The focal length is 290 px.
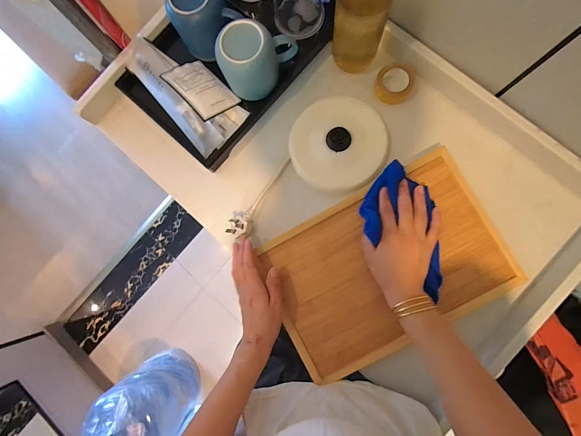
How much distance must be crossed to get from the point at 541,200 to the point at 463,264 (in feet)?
0.50

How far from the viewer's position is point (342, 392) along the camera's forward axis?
0.37m

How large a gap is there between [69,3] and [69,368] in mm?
1546

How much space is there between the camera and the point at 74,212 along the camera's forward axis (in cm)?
142.3

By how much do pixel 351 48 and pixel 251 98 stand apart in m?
0.16

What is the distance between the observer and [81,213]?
4.679ft

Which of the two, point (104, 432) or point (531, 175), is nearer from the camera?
point (531, 175)

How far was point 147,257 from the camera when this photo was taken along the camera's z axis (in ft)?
4.42

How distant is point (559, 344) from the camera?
621mm

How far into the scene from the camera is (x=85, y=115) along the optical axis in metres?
0.48

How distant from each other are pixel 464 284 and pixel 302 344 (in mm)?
241

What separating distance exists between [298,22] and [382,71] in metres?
0.15

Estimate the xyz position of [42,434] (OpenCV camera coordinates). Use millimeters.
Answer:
(-1146, 1000, 1319)

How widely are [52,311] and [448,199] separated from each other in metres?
1.84

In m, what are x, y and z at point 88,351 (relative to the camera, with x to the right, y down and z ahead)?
(-0.925, 0.611, 1.306)

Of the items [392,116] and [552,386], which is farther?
[552,386]

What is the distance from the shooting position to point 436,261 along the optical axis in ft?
1.26

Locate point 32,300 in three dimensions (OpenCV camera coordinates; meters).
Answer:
(-1.291, 0.416, 1.430)

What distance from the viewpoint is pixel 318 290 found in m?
0.42

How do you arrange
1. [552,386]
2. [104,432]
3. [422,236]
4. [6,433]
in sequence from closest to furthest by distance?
[422,236], [552,386], [104,432], [6,433]

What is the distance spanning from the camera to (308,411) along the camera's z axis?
35.3 centimetres

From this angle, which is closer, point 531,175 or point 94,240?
point 531,175

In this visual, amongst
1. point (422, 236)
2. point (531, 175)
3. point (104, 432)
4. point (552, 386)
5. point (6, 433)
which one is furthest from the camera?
point (6, 433)
